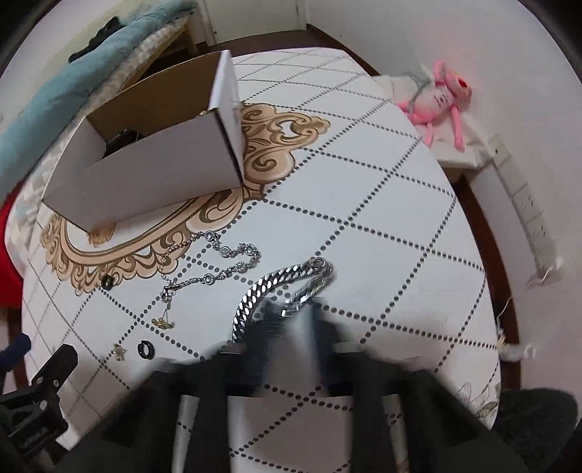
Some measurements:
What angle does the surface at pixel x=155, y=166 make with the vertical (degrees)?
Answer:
1
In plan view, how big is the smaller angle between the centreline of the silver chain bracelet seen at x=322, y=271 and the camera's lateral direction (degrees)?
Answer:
28
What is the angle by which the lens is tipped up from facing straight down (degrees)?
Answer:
23
